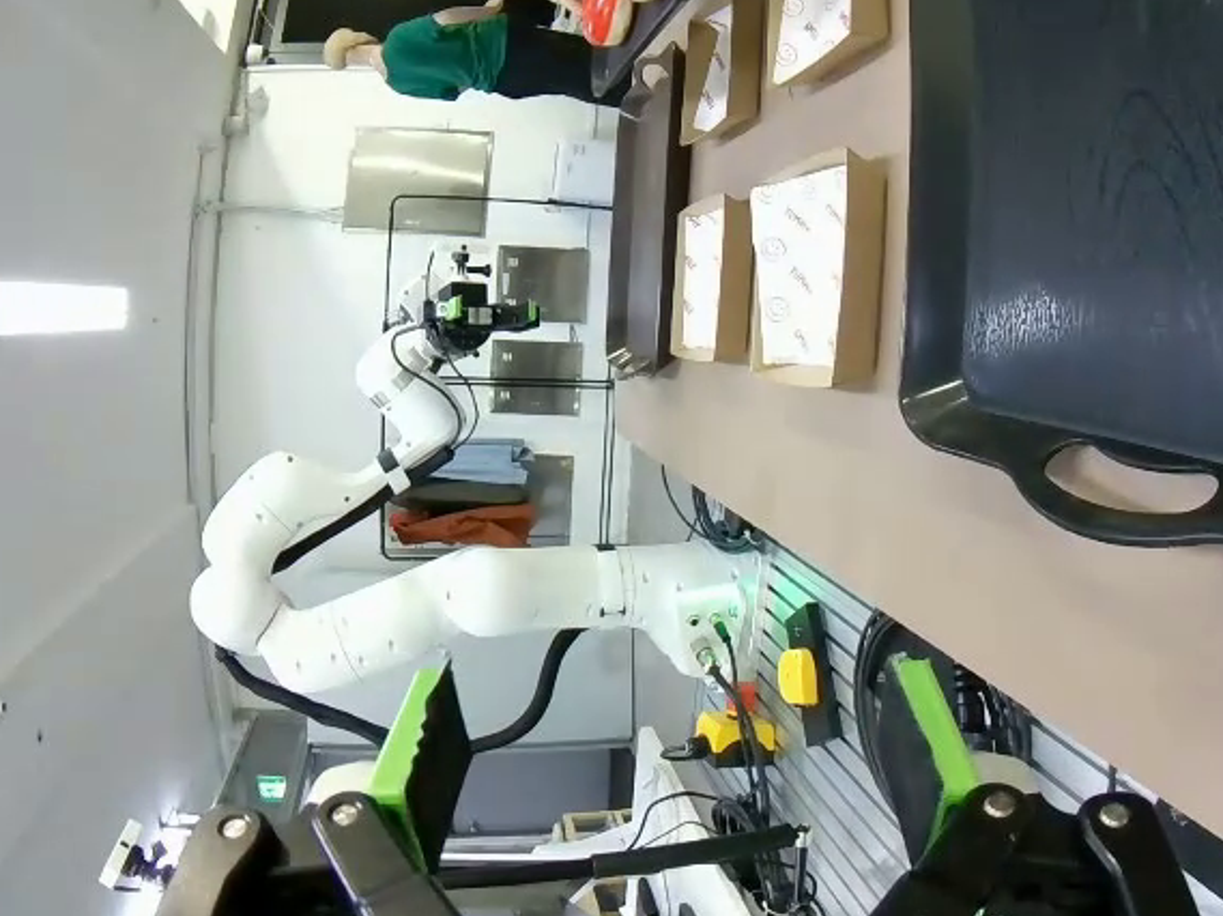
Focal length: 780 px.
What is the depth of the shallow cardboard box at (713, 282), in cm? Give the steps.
Real size ≈ 14.7 cm
Edges: (710, 361), (717, 195)
Size in pixels = √((717 - 710)² + (361 - 195)²) = 166 px
Distance from the camera = focal length · real size / size in pixels = 780 · 14.7 / 166 = 69.1 cm
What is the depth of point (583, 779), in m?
4.84
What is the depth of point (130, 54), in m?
2.41
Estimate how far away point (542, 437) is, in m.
4.56
